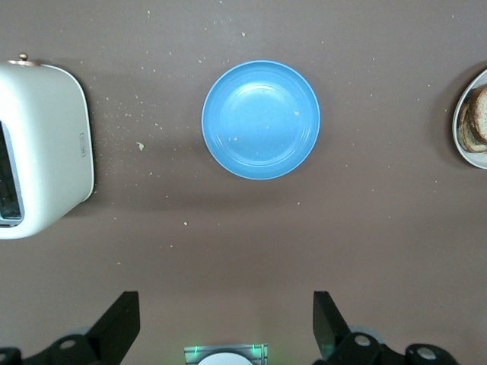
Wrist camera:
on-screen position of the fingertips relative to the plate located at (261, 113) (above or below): below
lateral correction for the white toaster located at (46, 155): left
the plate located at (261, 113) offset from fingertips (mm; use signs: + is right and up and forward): [36, 155, 356]
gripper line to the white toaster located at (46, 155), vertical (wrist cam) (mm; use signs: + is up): 82
